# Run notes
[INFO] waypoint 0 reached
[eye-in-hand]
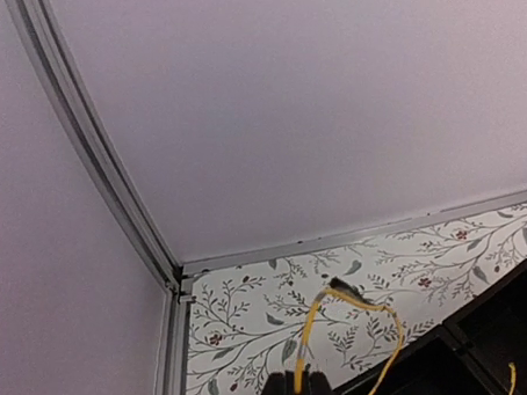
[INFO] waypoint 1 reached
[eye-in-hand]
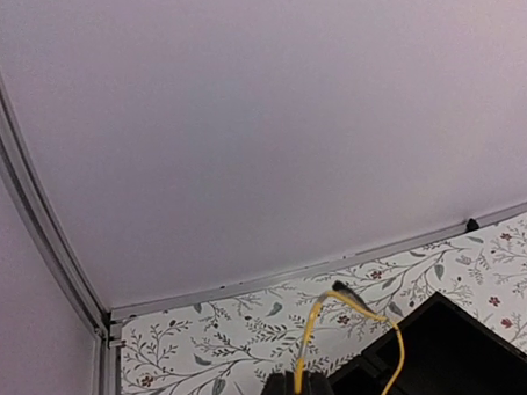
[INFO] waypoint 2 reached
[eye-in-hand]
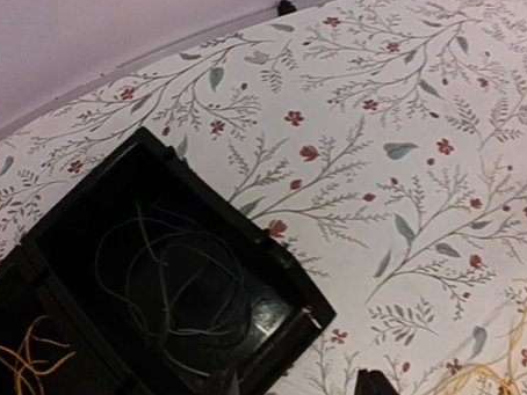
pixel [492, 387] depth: 24 cm
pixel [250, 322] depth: 28 cm
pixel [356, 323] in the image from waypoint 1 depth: 48 cm
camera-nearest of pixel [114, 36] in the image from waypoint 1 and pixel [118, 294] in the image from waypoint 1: Pixel [114, 36] in the image from waypoint 1
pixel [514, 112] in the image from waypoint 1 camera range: 51 cm
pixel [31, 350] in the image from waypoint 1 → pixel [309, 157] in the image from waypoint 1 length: 40 cm
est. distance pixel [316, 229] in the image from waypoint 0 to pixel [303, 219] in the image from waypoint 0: 3 cm
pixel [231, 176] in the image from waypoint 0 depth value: 48 cm
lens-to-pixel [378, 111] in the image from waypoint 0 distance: 43 cm
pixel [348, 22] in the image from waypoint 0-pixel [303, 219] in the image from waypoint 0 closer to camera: Pixel [348, 22] in the image from waypoint 0
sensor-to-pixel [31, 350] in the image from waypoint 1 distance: 36 cm
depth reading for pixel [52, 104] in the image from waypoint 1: 38 cm
